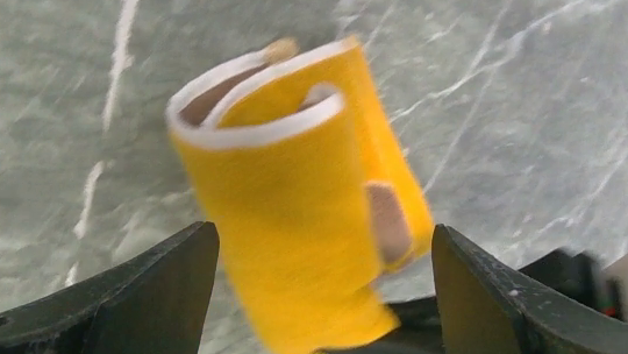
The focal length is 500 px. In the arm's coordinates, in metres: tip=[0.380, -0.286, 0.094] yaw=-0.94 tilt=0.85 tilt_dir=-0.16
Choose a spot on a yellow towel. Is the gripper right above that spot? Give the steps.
Yellow towel: pixel (309, 195)
Where the gripper would land: (253, 192)
Offset right in the image ≈ 0.018 m
Offset up in the image ≈ -0.004 m
Image right, in the arm's axes = (cos(yaw), sin(yaw)) = (cos(-0.94), sin(-0.94)) = (0.590, -0.808)
Image up, in the arm's axes = (-sin(yaw), cos(yaw)) = (0.808, 0.590)
Move = offset right × image right + offset up × image up = 0.018 × (0.590, -0.808) + (-0.004) × (0.808, 0.590) = (0.007, -0.017) m
New position = tip + move = (0.380, -0.286) + (0.007, -0.017) = (0.387, -0.303) m
Length of the move = √(0.007² + (-0.017)²) = 0.018 m
Lined up (within 0.02 m)? 0.018 < 0.02, so yes
